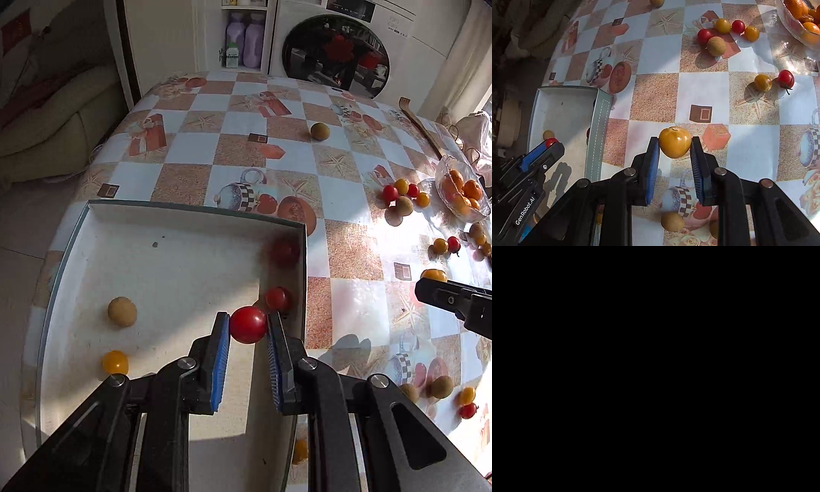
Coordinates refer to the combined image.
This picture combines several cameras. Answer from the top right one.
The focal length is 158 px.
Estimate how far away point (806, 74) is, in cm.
15.3
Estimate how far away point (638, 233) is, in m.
0.157
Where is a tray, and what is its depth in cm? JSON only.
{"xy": [599, 114], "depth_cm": 19.4}
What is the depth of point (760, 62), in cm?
17.7
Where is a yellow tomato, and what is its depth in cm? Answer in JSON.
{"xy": [676, 141], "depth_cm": 11.0}
